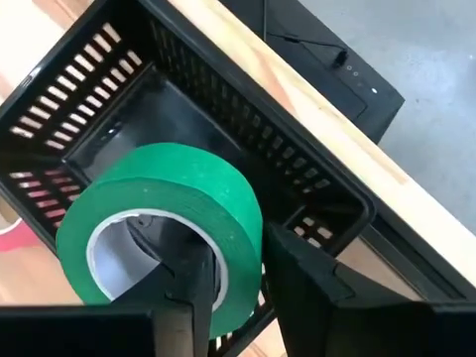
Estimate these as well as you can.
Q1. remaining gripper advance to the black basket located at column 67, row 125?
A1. roughly 8.6 centimetres

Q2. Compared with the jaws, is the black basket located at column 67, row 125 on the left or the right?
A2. left

